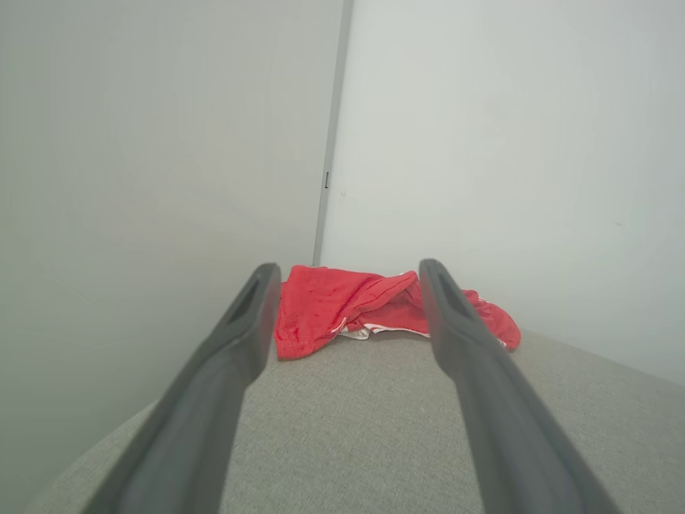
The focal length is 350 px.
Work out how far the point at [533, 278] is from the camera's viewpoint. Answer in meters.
About 0.623 meters.
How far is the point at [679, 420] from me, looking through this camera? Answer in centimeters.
About 33.5 centimeters.
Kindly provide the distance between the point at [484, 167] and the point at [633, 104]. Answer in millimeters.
About 238 millimeters.
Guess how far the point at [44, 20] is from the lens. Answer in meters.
About 0.300 meters.
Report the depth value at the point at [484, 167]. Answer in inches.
About 24.4 inches.
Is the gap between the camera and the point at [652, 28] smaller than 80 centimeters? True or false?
True.
